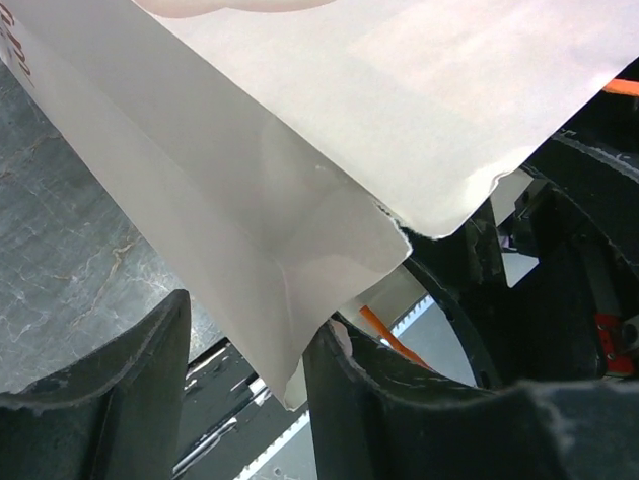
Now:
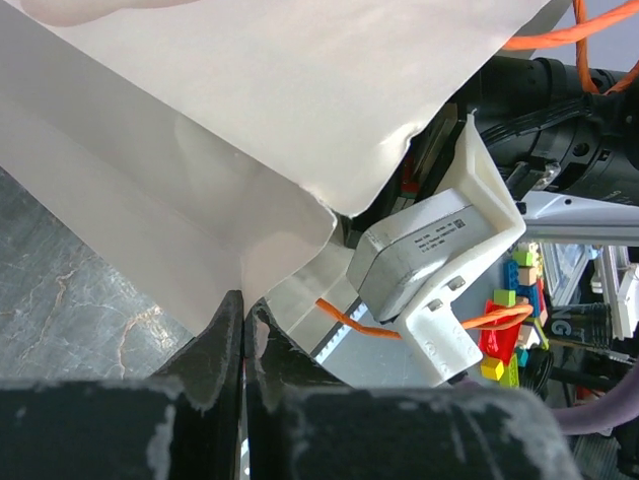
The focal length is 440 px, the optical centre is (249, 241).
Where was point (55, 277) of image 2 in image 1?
[112, 249]
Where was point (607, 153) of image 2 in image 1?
moved
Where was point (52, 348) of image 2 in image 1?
[101, 319]
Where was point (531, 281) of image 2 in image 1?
hidden
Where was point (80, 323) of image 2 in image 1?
[131, 297]
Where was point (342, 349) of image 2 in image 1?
hidden
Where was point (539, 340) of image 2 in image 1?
hidden
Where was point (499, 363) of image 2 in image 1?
hidden
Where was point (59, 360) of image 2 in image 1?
[107, 332]
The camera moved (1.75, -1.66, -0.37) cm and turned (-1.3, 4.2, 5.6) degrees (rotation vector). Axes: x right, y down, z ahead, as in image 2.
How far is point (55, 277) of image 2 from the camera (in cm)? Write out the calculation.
Same point in image 1: (112, 249)
Lens distortion: small
Corrected for the turn = (112, 249) rotated by (1.3, -4.2, -5.6) degrees = (77, 254)
Parallax in y = 254 − 277 = -23 px
Pixels from centre = 254 − 241 = 13 px
Depth = (focal length × move down − pixels from centre × move ahead) / parallax = (440 × (-1.66) − 13 × (-0.37)) / (-23) = (-730.4 − (-4.81)) / (-23) = -725.59 / (-23) = 31.5 cm
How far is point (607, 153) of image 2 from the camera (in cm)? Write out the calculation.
Same point in image 1: it moved, so can't triangulate
Estimated depth ≈ 18.2 cm
